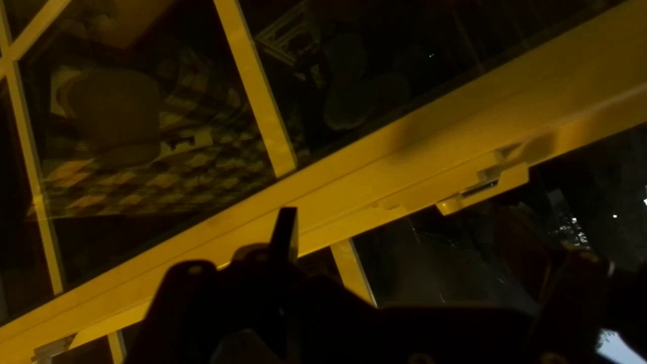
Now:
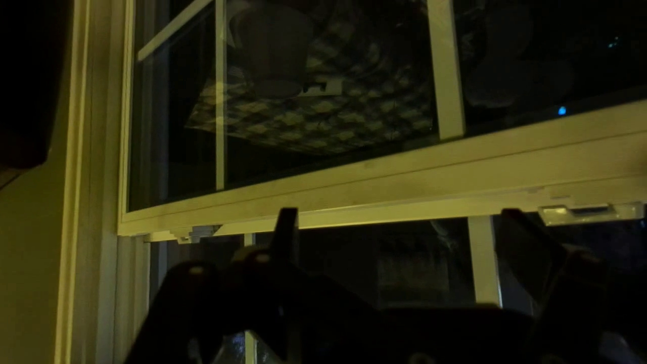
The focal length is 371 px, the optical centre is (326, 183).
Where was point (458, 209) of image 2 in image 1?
[320, 240]
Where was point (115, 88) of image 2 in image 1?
out of view
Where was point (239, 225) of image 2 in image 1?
[98, 326]
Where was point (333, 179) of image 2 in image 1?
[182, 247]
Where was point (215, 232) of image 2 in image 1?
[70, 344]
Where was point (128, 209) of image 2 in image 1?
out of view
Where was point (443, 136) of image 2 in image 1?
[280, 173]
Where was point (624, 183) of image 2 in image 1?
[438, 180]
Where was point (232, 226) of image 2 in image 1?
[90, 331]
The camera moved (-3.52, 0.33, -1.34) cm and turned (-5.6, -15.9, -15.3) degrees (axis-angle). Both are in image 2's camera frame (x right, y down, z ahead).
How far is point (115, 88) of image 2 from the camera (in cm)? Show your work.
In image 1: out of view, so can't triangulate
Depth by eye ≈ 60.9 cm
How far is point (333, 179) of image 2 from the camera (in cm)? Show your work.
In image 1: (182, 247)
Lens distortion: small
With the camera's turn undone = (182, 247) rotated by (5.6, 15.9, 15.3) degrees = (285, 183)
Parallax in x = 285 - 333 = -48 px
Pixels from centre = 285 - 326 = -41 px
Depth = (focal length * move right - pixels from centre * move ahead) / parallax = (371 * (-3.52) - (-41) * (-1.34)) / (-48) = (-1305.92 - 54.94) / (-48) = -1360.86 / (-48) = 28.4 cm
